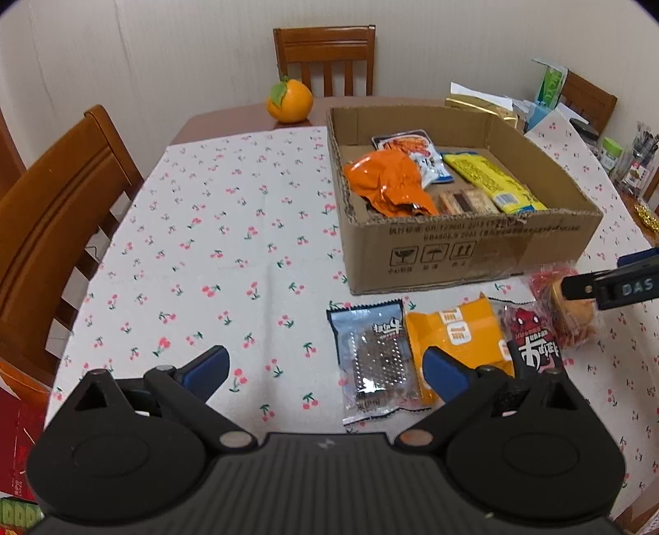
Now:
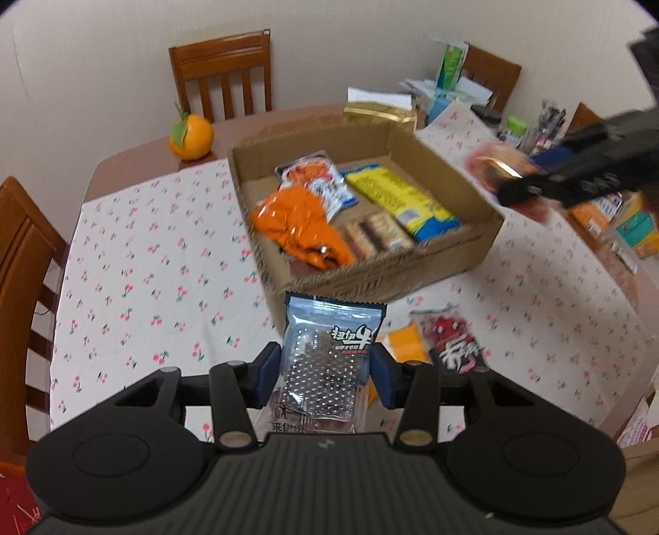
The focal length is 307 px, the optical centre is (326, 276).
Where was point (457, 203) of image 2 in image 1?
[554, 197]
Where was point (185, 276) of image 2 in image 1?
[260, 218]
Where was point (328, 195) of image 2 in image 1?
[425, 166]
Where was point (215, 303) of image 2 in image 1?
[285, 248]
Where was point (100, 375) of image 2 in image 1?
[140, 296]
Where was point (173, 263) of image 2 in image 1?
[249, 205]
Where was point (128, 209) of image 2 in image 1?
[213, 155]
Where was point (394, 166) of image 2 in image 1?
[492, 157]
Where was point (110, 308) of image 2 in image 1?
[171, 236]
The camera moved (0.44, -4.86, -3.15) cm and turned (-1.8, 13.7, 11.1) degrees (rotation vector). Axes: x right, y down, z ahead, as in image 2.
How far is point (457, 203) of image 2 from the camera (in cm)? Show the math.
Match in image 1: (554, 197)
Lens distortion: too large to triangulate
Estimated depth ≈ 34.5 cm
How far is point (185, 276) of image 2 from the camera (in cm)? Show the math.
Match in image 1: (260, 218)
Lens distortion: too large to triangulate
Estimated depth ≈ 31.5 cm
